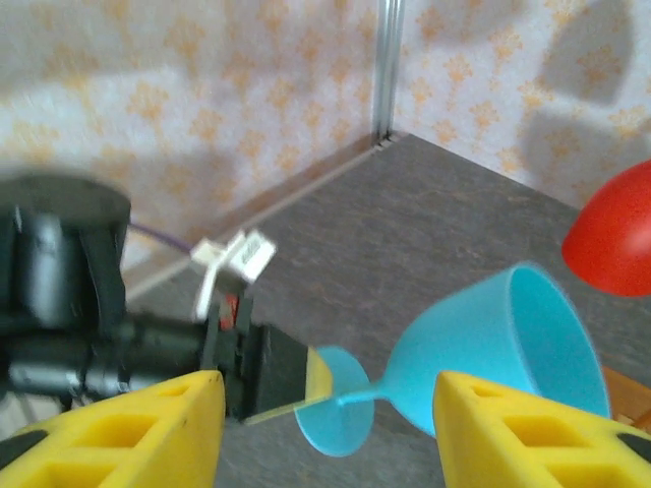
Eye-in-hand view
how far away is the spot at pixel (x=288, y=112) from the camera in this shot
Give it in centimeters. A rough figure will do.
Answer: 70 centimeters.
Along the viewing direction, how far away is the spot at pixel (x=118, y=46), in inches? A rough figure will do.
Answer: 18 inches.
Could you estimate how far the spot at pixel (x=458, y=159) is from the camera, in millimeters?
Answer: 789 millimeters.
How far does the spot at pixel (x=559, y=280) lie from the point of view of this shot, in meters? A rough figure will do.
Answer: 0.57 meters.
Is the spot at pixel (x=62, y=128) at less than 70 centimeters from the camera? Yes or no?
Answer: Yes.
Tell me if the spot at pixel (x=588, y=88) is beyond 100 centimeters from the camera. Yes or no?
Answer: No.
